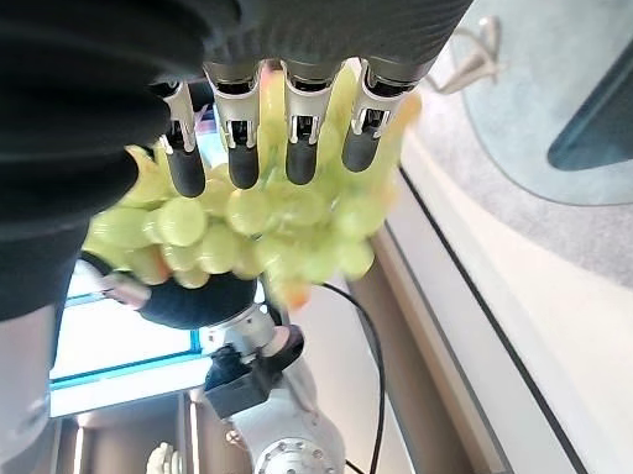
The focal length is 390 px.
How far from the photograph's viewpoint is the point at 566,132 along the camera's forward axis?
2.221 ft

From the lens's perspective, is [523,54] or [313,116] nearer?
[313,116]

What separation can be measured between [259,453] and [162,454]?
4.181 ft

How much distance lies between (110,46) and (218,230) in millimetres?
153

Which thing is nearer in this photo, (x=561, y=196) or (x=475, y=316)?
(x=561, y=196)

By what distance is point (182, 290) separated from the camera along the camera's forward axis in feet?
0.809

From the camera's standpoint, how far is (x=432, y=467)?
4.311 feet

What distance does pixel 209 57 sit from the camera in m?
0.082

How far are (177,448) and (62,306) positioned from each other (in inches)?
57.45

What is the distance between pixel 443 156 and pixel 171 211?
1603 mm

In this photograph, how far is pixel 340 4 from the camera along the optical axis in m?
0.074

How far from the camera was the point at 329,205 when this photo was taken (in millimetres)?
192

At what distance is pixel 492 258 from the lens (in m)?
1.506

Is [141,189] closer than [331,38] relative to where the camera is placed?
No

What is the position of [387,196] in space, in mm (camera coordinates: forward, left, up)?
(194, -34, 19)

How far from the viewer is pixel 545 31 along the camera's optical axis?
682 mm

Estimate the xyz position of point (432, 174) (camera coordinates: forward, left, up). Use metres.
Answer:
(1.767, -0.486, 0.260)
